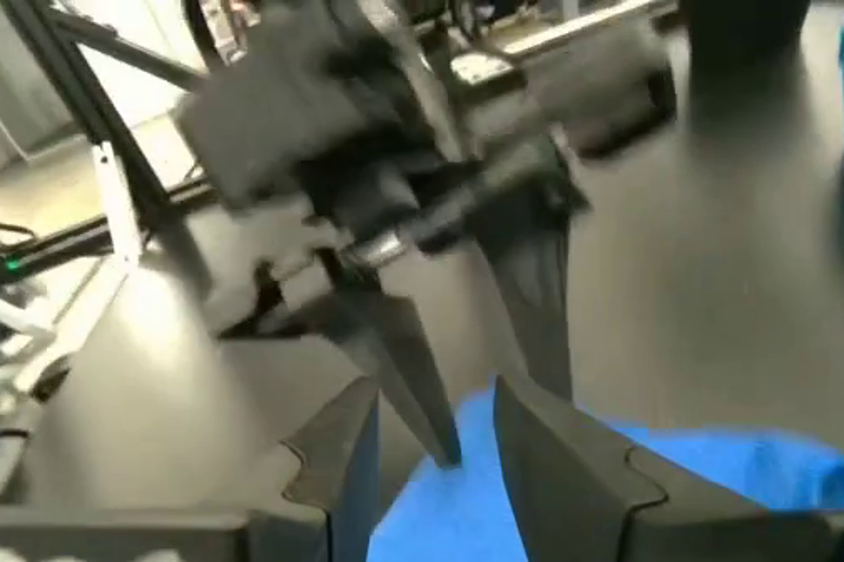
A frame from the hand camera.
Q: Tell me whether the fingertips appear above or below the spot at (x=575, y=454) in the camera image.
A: above
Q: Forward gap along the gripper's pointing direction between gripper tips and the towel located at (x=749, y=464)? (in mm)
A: about 42 millimeters
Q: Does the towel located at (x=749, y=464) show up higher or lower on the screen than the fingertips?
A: lower
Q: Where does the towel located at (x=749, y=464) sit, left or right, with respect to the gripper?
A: right
